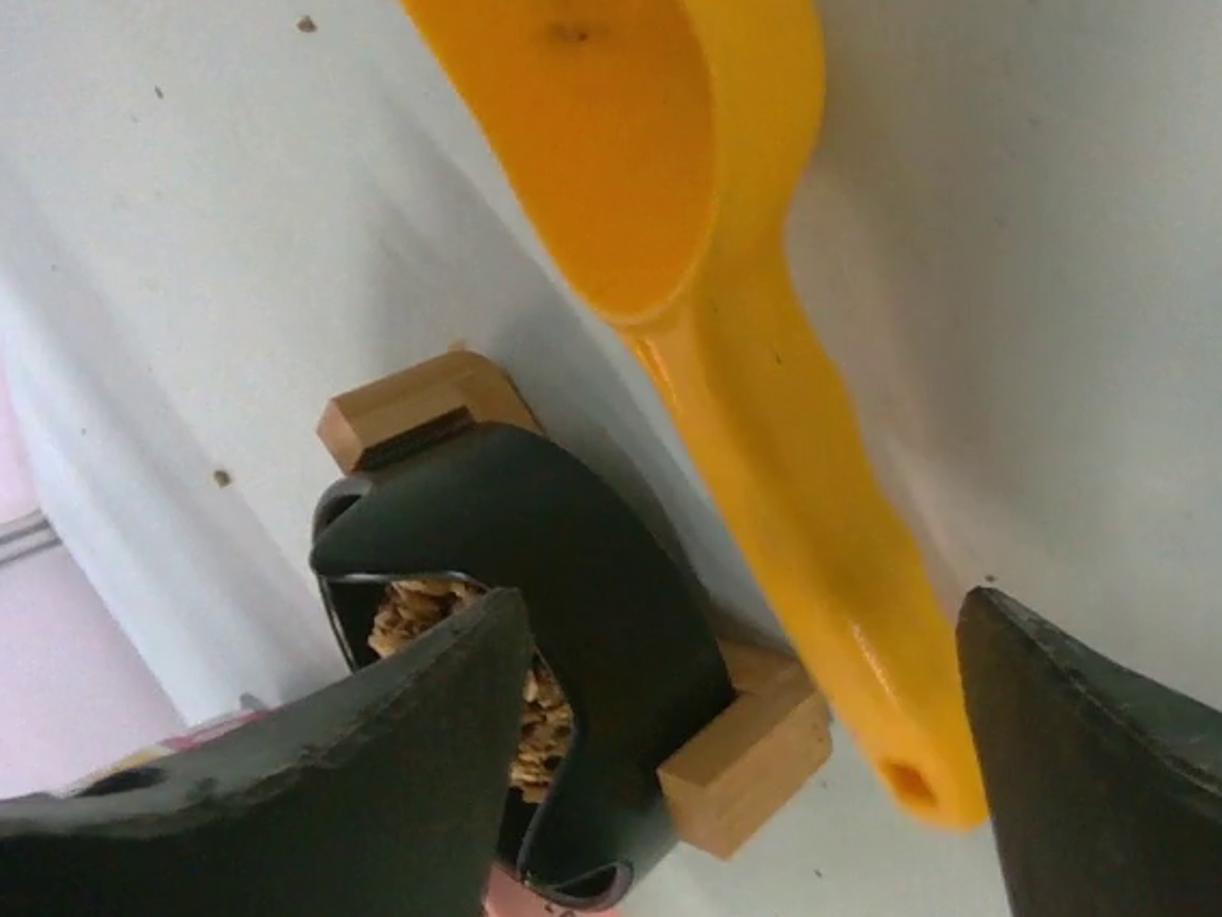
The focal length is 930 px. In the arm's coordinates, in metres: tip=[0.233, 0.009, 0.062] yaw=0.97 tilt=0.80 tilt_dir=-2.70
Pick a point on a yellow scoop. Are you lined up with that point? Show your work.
Yellow scoop: pixel (635, 82)
Where the gripper would land if it went straight down: (794, 574)
Offset right in the image ≈ -0.042 m
Offset up in the image ≈ 0.074 m
Image right, in the arm's axes = (cos(yaw), sin(yaw)) = (cos(0.97), sin(0.97)) = (0.565, 0.825)
Image up, in the arm's axes = (-sin(yaw), cos(yaw)) = (-0.825, 0.565)
Move = offset right × image right + offset up × image up = -0.042 × (0.565, 0.825) + 0.074 × (-0.825, 0.565) = (-0.085, 0.007) m
Goal = tip + move = (0.233, 0.009) + (-0.085, 0.007) = (0.148, 0.016) m
Distance to move = √((-0.085)² + 0.007²) = 0.085 m
Lined up (within 0.02 m)? 0.085 ≥ 0.02, so no
